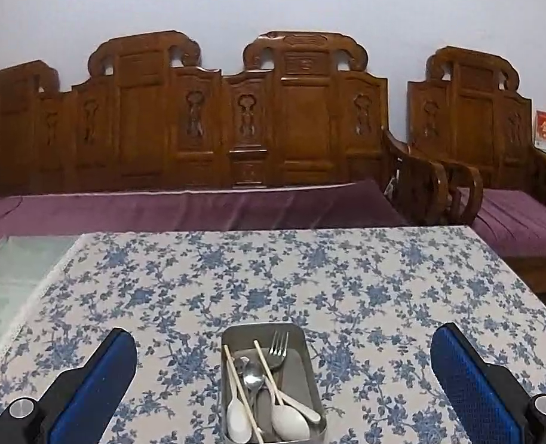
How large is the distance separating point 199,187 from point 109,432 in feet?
3.963

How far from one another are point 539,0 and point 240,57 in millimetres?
1584

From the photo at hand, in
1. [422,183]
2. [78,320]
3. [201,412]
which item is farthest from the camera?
[422,183]

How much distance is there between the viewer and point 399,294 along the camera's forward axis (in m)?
0.684

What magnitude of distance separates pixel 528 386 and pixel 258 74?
1.420m

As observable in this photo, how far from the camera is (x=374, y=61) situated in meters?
1.456

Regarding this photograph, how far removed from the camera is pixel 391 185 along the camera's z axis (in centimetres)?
139.7

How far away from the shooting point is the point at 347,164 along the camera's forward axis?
4.993 ft

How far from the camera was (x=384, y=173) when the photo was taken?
4.970 ft

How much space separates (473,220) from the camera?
103.1 cm

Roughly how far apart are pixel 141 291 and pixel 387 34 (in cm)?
141.6

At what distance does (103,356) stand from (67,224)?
133.1 cm

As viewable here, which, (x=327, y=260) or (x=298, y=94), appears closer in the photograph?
(x=327, y=260)

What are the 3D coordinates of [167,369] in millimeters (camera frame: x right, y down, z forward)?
(-163, 225, 515)

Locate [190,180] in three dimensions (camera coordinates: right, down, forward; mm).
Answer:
(-347, -176, 1520)

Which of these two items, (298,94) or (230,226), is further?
(298,94)

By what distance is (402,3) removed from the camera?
52.82 inches

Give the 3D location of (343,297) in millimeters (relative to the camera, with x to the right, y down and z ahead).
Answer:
(134, 143, 681)

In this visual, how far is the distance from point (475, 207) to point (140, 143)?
4.323ft

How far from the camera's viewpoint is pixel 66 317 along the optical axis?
0.607 meters

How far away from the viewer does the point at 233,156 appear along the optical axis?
150.7 cm

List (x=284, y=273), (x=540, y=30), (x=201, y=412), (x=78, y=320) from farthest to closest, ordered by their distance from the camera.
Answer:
(x=540, y=30), (x=284, y=273), (x=78, y=320), (x=201, y=412)
